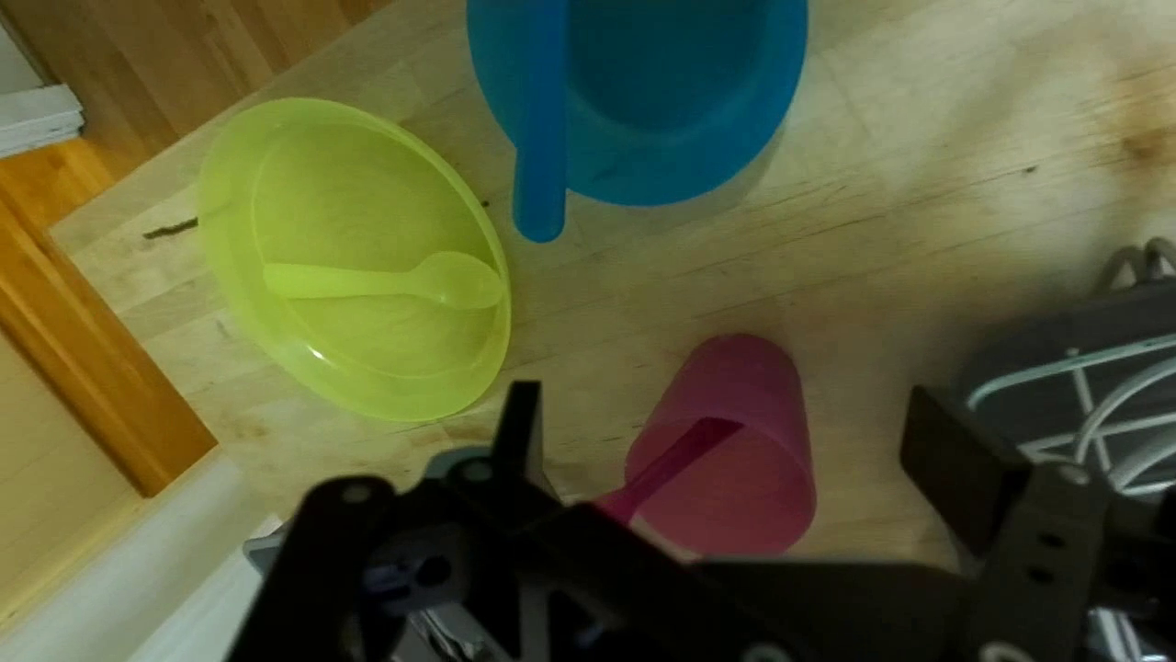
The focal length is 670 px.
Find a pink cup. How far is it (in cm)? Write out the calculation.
Position in the image: (720, 490)
Endpoints: (683, 546), (793, 366)
Apparent size = sqrt((793 - 683)**2 + (546 - 366)**2) = 211 px
Real size ~ 9.5 cm
Distance = focal length * real size / apparent size = 670 * 9.5 / 211 = 30.2 cm
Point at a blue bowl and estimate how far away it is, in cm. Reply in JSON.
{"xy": [684, 65], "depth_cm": 27.1}
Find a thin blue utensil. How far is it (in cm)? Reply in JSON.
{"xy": [540, 148], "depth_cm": 26.2}
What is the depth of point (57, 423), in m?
2.210
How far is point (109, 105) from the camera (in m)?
1.584
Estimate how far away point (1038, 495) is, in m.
0.107
